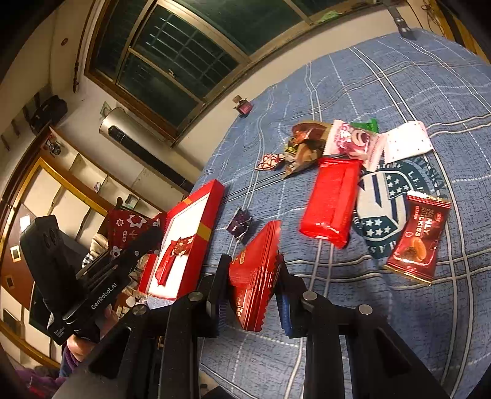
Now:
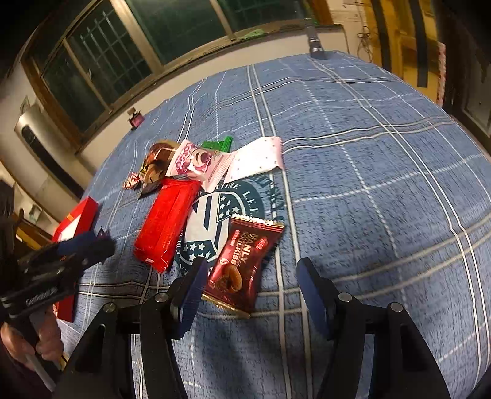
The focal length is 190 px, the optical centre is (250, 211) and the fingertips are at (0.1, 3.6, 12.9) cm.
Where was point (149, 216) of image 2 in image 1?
[314, 194]
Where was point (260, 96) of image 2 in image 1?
[386, 80]
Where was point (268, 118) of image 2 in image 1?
[403, 102]
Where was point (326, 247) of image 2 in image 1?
[477, 222]
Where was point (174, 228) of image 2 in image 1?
[349, 205]
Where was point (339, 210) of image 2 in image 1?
[481, 191]
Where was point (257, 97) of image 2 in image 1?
[384, 81]
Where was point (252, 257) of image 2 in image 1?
[434, 229]
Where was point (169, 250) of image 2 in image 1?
[345, 227]
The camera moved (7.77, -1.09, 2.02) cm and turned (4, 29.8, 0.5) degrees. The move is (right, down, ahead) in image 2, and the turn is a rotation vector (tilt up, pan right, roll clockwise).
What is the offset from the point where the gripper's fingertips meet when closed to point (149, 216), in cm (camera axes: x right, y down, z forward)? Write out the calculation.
Match in image 1: (314, 194)
Lens distortion: too large to triangulate
Depth ≈ 19.9 cm
Right of the camera ≈ -11.8 cm
Down from the camera ≈ 0.5 cm
Offset = (right, down, depth) - fingertips = (-11.8, 0.5, 19.9) - (0.1, 3.6, 12.9) = (-11.9, -3.1, 7.0) cm
Between the fingers? no
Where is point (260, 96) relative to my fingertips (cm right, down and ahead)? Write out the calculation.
Match in image 1: (386, 80)
Lens distortion: too large to triangulate
Depth ≈ 27.1 cm
Right of the camera ≈ 1.7 cm
Down from the camera ≈ -18.9 cm
Offset = (right, down, depth) - fingertips = (1.7, -18.9, 27.1) - (0.1, 3.6, 12.9) = (1.6, -22.5, 14.2) cm
Between the fingers? no
